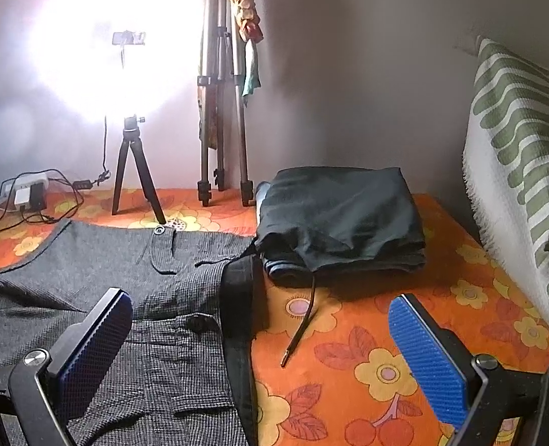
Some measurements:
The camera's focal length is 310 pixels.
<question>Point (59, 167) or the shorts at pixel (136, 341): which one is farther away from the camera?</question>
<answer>point (59, 167)</answer>
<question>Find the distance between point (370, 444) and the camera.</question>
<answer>0.205m</answer>
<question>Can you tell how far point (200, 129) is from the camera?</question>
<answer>0.559m</answer>
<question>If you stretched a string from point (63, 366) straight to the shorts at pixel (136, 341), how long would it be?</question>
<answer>0.251m</answer>
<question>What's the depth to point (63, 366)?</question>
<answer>0.060m</answer>
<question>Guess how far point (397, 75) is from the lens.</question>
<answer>0.563m</answer>
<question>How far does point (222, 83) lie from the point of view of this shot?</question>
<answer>0.514m</answer>
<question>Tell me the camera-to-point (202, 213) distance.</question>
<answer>0.575m</answer>
